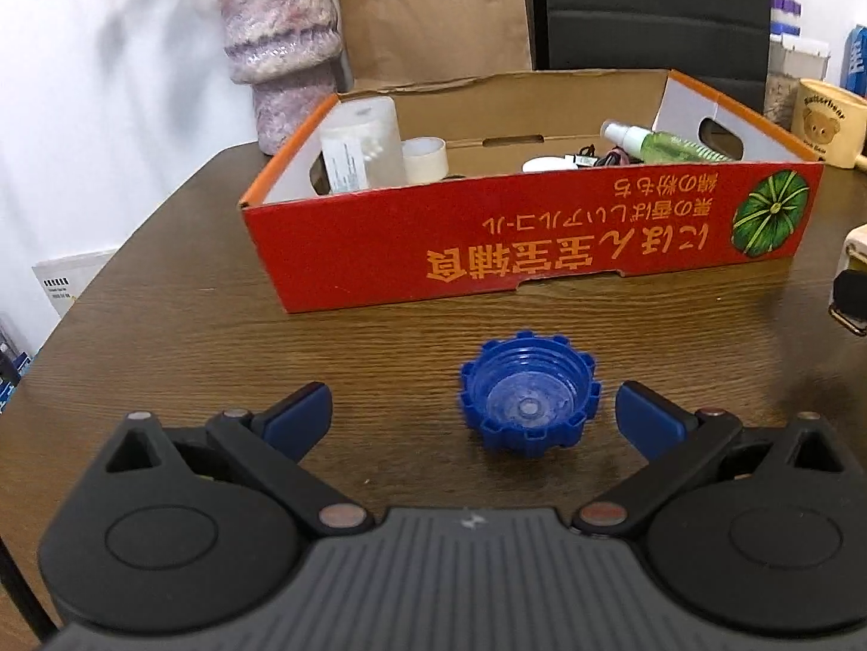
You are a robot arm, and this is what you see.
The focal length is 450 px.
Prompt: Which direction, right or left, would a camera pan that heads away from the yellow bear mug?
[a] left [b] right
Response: a

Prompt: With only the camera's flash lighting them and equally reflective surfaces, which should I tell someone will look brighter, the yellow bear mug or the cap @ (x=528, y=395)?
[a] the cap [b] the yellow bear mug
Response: a

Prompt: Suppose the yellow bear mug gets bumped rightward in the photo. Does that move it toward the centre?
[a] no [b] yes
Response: a

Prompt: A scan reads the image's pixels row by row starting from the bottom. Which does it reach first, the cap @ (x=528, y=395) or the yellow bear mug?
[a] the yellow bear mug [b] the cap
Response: b

